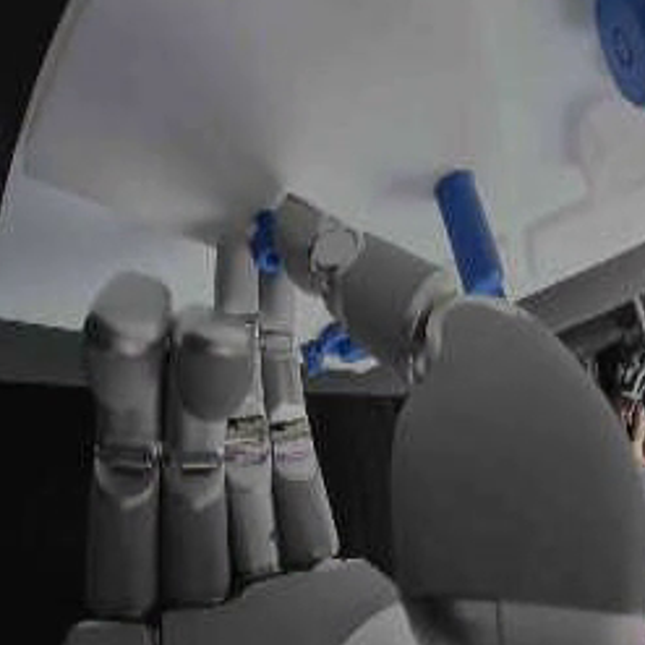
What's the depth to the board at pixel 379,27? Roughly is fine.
8 cm
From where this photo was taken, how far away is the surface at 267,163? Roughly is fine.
11 cm
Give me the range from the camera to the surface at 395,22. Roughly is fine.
8 cm
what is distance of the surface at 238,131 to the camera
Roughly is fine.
10 cm
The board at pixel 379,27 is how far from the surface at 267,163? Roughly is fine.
5 cm
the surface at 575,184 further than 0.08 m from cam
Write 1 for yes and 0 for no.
1
